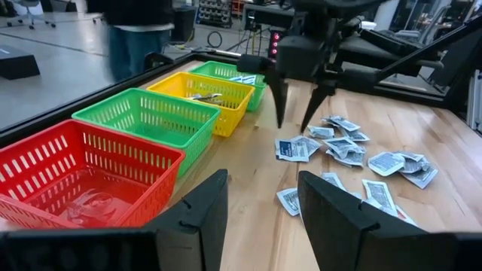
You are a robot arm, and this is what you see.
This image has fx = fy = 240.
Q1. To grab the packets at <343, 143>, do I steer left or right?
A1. Right, I think.

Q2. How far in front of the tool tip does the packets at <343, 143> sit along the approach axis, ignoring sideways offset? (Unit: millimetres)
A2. 274 mm forward.

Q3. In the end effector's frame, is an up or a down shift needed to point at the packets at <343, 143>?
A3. Move the gripper down.

